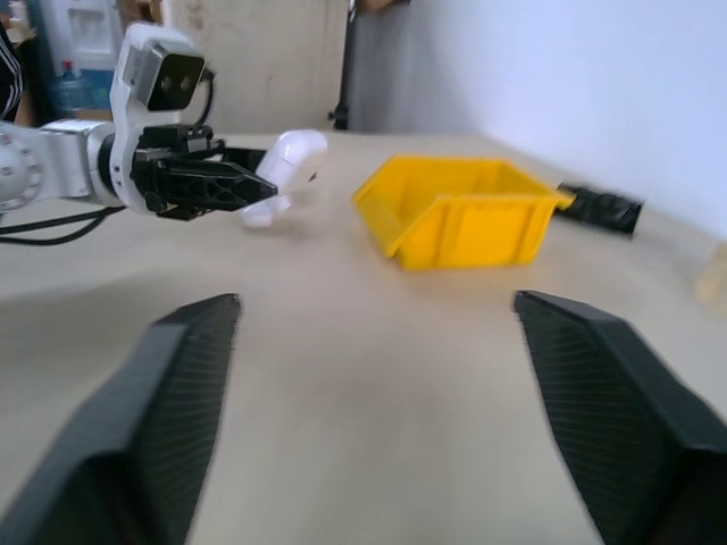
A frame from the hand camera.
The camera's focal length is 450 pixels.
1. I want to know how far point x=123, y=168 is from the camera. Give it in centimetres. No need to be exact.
30 cm, roughly.
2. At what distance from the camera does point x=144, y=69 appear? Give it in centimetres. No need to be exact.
28 cm or so.
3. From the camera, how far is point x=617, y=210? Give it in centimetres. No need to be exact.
That's 55 cm.
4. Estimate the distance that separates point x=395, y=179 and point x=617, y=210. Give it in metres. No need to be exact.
It's about 0.29 m.
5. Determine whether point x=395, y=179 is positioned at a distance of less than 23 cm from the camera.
no
